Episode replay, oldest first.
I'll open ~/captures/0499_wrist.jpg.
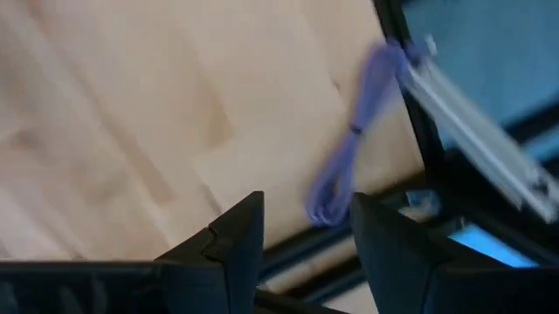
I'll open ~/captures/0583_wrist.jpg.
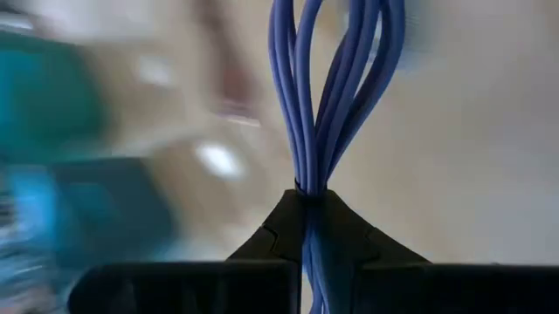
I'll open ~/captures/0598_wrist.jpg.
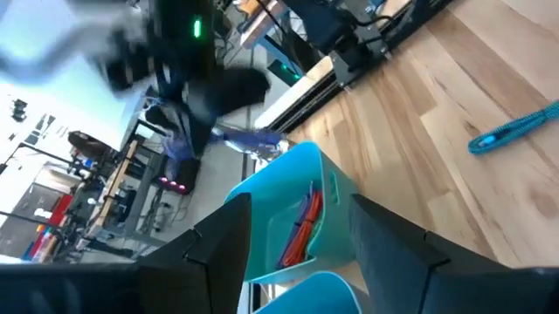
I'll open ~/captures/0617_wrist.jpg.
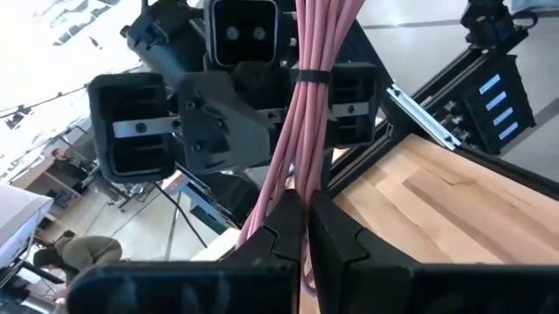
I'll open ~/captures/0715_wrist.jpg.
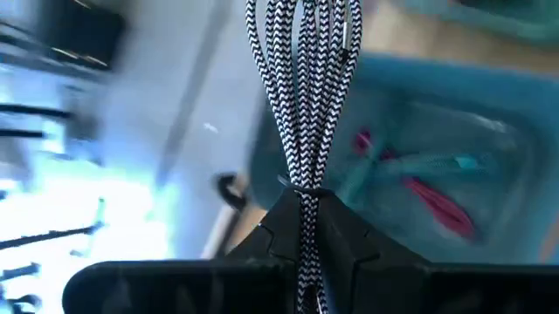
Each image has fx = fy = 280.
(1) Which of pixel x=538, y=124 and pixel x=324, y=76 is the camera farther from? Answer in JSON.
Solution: {"result": "pixel x=538, y=124"}
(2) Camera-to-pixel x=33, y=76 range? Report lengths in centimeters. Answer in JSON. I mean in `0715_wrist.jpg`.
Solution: {"result_cm": 241.6}
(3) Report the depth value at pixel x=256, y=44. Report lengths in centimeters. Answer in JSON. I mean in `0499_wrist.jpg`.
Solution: {"result_cm": 21.7}
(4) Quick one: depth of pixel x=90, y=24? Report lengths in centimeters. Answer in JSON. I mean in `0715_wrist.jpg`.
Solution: {"result_cm": 206.0}
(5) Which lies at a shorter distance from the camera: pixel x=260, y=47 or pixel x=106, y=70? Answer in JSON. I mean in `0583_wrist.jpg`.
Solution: {"result": "pixel x=260, y=47"}
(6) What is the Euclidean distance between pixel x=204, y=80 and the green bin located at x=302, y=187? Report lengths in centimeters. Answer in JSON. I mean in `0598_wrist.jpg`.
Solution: {"result_cm": 37.1}
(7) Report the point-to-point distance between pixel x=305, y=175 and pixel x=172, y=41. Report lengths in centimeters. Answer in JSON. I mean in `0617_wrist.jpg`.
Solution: {"result_cm": 19.4}
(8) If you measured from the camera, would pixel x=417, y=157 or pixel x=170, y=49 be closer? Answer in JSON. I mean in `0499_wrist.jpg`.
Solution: {"result": "pixel x=170, y=49"}
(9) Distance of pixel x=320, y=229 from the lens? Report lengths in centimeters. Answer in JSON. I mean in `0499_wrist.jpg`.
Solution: {"result_cm": 26.0}
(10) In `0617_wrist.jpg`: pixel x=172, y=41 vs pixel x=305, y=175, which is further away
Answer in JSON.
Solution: {"result": "pixel x=172, y=41"}
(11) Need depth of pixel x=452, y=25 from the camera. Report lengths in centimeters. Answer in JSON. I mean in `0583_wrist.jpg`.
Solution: {"result_cm": 14.1}
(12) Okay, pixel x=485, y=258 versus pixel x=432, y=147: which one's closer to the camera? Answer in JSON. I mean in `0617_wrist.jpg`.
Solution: {"result": "pixel x=485, y=258"}
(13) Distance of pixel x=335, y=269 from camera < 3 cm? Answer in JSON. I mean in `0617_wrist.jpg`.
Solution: {"result": false}
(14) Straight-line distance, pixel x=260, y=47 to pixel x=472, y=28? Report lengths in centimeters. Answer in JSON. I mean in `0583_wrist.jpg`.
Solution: {"result_cm": 13.4}
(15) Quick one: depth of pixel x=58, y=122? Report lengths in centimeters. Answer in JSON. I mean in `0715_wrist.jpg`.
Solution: {"result_cm": 257.5}
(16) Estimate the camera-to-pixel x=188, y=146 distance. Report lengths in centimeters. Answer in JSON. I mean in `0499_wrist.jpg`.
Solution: {"result_cm": 22.5}
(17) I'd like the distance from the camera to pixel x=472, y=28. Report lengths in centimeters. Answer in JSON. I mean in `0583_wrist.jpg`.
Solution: {"result_cm": 13.7}
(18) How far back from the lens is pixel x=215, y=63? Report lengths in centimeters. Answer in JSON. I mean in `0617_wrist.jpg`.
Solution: {"result_cm": 19.8}
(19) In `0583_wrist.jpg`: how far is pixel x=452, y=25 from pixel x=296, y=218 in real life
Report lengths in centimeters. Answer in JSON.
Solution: {"result_cm": 13.2}
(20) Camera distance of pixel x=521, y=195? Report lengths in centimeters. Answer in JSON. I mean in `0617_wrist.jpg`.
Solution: {"result_cm": 35.4}
